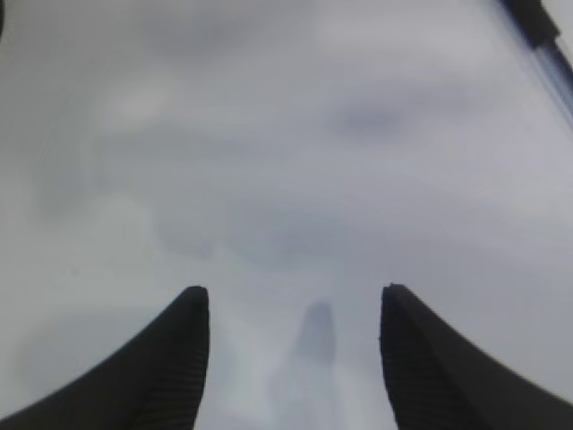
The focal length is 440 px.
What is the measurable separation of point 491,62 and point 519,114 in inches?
0.93

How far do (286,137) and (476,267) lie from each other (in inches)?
3.56

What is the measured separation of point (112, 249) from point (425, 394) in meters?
0.151

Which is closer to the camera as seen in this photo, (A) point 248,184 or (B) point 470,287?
(B) point 470,287

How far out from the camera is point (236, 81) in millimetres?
195

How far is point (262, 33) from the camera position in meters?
0.196

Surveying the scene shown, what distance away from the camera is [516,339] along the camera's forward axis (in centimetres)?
16.0

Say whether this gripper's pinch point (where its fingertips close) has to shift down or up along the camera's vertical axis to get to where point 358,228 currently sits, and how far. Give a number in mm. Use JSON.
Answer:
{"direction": "up", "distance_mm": 20}

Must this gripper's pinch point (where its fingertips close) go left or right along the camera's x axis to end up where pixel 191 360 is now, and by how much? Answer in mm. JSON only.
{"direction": "left", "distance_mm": 24}

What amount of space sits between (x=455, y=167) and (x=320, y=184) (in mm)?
53

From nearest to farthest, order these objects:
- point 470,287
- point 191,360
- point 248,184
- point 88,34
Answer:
point 191,360 < point 470,287 < point 248,184 < point 88,34

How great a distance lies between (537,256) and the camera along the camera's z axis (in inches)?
6.41

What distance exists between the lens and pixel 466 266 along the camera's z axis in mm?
167

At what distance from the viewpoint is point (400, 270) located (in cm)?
17.1

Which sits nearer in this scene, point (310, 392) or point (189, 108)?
point (310, 392)

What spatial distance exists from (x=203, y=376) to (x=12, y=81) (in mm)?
185

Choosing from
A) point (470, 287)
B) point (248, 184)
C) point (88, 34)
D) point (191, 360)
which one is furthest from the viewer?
point (88, 34)

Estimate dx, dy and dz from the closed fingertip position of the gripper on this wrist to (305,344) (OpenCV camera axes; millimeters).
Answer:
(5, 25, 53)

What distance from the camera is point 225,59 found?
0.198 metres

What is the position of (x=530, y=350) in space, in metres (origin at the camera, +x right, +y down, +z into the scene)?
(0.087, 0.054, 0.159)

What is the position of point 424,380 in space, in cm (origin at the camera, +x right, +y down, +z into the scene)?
(2.7, 3.5, 8.7)

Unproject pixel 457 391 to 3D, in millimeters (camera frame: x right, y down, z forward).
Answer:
(27, 31, 71)

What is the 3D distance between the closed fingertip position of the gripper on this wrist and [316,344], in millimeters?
59

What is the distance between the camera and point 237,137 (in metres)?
0.191

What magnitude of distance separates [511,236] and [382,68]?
0.083 m

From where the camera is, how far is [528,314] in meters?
0.161
